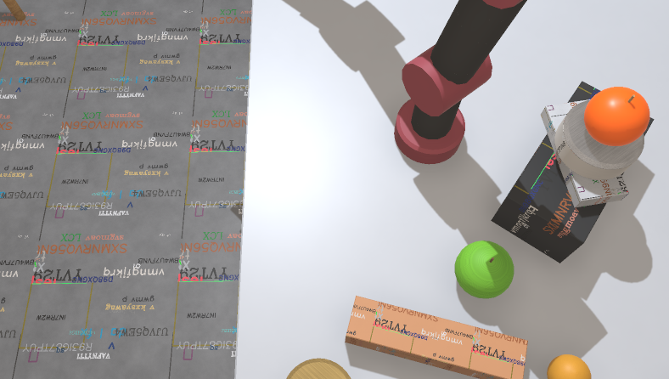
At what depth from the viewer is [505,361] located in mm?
623

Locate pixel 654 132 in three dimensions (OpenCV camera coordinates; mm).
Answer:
(419, -75, 785)

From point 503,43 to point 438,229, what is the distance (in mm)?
299

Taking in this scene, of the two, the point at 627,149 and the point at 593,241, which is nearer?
the point at 627,149

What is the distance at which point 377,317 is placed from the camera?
2.100ft

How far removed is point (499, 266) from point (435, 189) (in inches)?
5.55

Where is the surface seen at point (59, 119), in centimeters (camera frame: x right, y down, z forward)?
(-71.9, -18.4, 155.4)

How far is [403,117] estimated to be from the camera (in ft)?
2.46

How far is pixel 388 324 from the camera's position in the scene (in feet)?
2.09

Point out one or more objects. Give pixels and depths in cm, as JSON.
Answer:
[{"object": "box", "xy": [437, 342], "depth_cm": 63.0}, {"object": "ball", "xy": [569, 375], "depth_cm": 61.5}]

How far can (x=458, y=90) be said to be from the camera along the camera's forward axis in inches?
24.66

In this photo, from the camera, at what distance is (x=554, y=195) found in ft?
2.18

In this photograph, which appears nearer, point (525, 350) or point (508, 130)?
point (525, 350)

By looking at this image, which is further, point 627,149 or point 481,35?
point 627,149

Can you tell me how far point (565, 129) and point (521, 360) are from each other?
248 millimetres

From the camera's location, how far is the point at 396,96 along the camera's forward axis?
2.633 feet

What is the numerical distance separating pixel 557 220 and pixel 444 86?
0.19 metres

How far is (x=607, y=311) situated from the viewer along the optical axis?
686 millimetres
